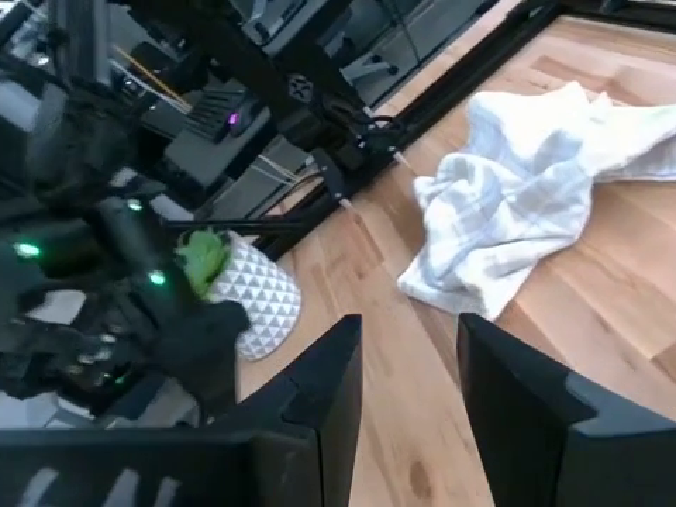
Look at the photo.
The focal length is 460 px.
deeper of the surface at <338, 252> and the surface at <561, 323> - The surface at <338, 252>.
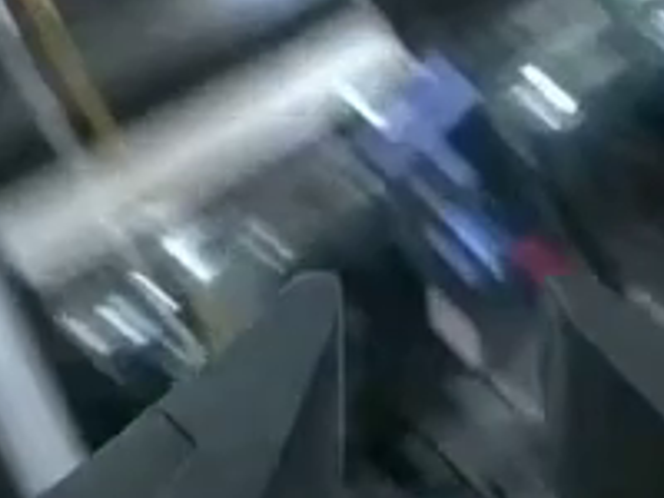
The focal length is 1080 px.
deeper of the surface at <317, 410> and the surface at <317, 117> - The surface at <317, 117>.
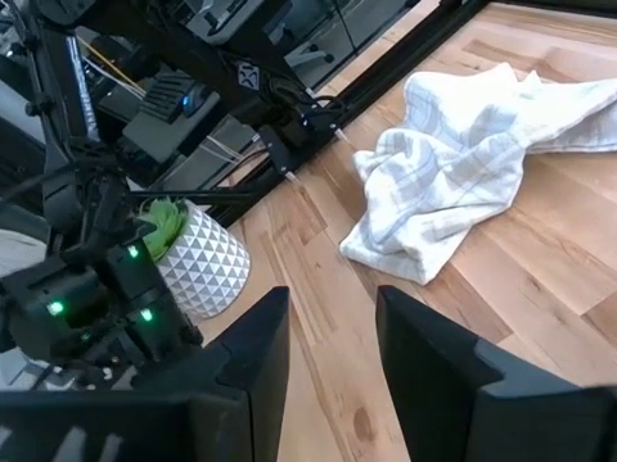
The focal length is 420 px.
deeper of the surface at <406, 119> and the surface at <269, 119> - The surface at <269, 119>.
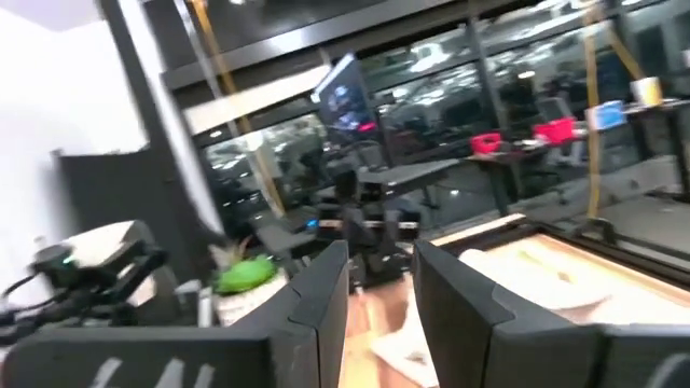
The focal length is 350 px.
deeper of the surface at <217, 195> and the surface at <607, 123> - The surface at <217, 195>.
